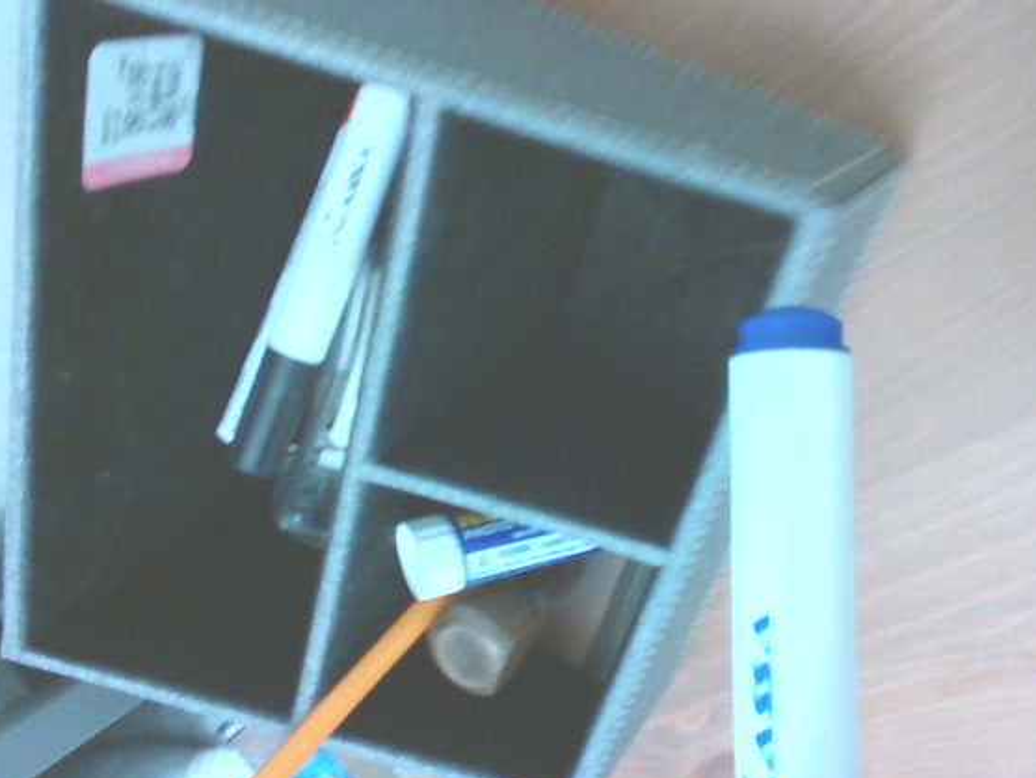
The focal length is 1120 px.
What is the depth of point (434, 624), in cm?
27.9
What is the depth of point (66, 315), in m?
0.24
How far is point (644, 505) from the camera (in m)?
0.25
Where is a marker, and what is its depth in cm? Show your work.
Position in the image: (268, 404)
Edge pixels: (285, 266), (347, 291)
Size in the image = sqrt((347 - 285)**2 + (291 - 266)**2) = 67 px
True size ~ 1.7 cm
Depth = focal length * true size / size in the image = 1120 * 1.7 / 67 = 28.4 cm
